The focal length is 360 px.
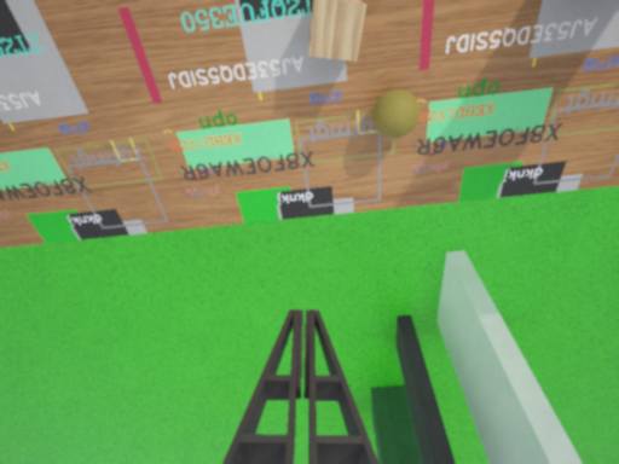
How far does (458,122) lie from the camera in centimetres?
35.3

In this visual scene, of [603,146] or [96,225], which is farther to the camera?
[96,225]

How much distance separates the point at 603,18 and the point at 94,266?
1946mm

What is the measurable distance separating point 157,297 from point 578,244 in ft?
6.799

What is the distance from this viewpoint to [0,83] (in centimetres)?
32.8

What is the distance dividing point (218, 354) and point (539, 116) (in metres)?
2.144

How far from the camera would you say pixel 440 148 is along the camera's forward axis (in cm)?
36.9

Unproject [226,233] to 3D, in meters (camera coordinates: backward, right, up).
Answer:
(-1.605, -0.374, -0.008)

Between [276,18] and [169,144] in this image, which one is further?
[169,144]

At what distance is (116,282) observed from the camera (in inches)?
70.19

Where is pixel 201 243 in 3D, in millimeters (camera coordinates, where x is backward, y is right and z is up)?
(-1638, -498, -53)

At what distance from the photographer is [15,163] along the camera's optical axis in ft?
1.235

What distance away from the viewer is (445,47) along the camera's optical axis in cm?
31.3

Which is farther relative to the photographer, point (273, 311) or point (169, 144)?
point (273, 311)

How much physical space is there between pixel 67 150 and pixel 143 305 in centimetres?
171.0

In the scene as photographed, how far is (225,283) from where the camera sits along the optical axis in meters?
1.793

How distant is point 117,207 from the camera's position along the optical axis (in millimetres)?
410

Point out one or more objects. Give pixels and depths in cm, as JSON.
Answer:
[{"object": "cube", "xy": [336, 29], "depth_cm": 27.0}, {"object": "ball", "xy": [395, 114], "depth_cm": 30.6}]
